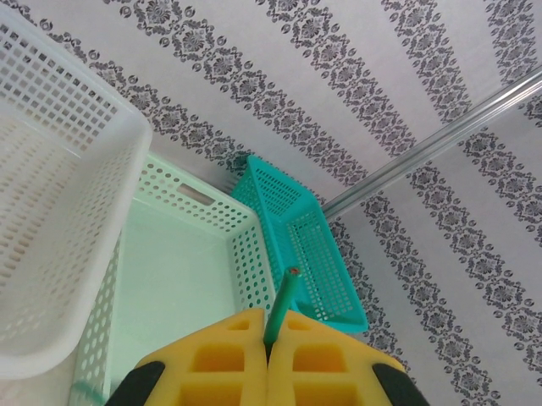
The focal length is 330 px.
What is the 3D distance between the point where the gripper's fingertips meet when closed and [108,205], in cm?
29.9

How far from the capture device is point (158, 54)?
18.84 inches

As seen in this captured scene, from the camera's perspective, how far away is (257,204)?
2.002 feet

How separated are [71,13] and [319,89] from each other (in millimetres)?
392

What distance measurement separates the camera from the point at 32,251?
1.125 feet

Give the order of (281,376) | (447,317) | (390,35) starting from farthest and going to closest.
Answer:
(447,317), (390,35), (281,376)

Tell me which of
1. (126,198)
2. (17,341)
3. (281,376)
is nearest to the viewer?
(281,376)

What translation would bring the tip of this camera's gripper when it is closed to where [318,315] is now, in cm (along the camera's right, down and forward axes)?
(10.8, 19.2, 59.4)

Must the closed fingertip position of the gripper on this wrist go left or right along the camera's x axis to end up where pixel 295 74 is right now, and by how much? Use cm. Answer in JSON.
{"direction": "right", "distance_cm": 5.1}

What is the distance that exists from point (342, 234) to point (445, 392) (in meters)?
0.410

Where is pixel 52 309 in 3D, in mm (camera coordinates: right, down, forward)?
(-171, 83, 265)

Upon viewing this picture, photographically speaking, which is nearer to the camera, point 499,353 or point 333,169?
point 499,353

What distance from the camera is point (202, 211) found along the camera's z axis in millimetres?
557

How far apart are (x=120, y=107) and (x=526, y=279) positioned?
756 millimetres

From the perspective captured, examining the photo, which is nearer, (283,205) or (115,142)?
(115,142)

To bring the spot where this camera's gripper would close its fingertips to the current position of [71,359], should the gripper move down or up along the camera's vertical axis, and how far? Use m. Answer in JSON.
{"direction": "down", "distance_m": 0.116}

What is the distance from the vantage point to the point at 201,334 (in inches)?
2.98

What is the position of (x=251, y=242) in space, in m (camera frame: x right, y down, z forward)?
(-0.023, 0.063, 0.577)

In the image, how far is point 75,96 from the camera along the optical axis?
1.371 ft

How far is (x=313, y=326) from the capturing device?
0.266 feet

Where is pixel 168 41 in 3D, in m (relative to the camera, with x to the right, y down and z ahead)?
(-0.137, -0.232, 0.467)

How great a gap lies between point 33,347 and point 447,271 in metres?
0.735

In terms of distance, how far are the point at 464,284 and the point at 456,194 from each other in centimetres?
20.1

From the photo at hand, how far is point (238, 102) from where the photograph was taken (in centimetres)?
58.2

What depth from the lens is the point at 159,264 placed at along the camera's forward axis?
470mm

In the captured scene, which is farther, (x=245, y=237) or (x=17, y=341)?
(x=245, y=237)

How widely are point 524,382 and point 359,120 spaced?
0.565 meters
